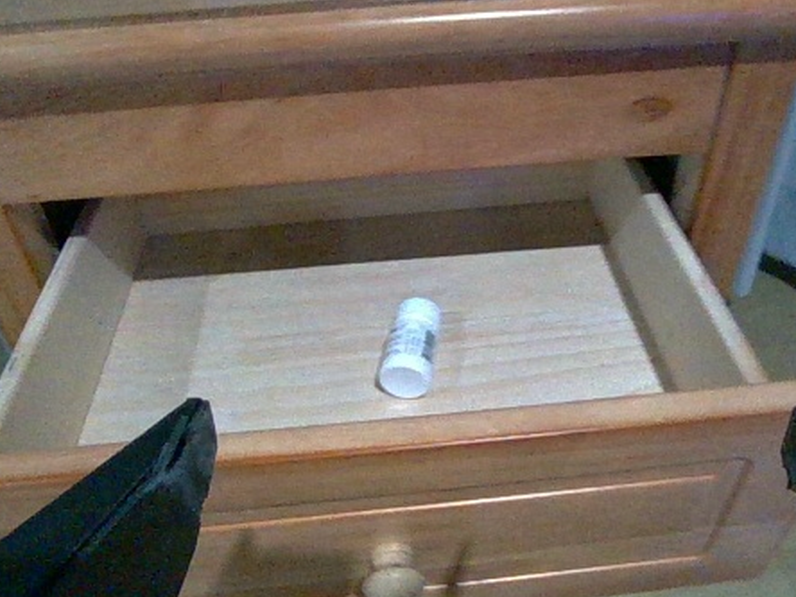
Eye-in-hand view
[INFO] the bottle located at (411, 345) width, estimated: 2.6 cm
[INFO] the bottle located at (411, 345) depth estimate: 40.2 cm
